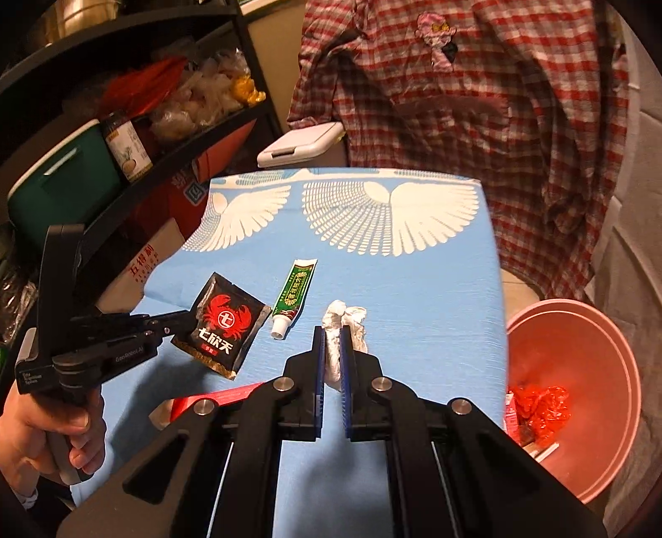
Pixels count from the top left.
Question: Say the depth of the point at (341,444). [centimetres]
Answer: About 15.4 cm.

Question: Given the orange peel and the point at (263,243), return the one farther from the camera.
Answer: I don't see any orange peel in this image.

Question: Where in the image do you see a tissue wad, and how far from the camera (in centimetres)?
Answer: (333,345), 11.6 cm

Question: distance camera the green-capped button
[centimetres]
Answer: I'd need a view that shows the green-capped button, and this one doesn't.

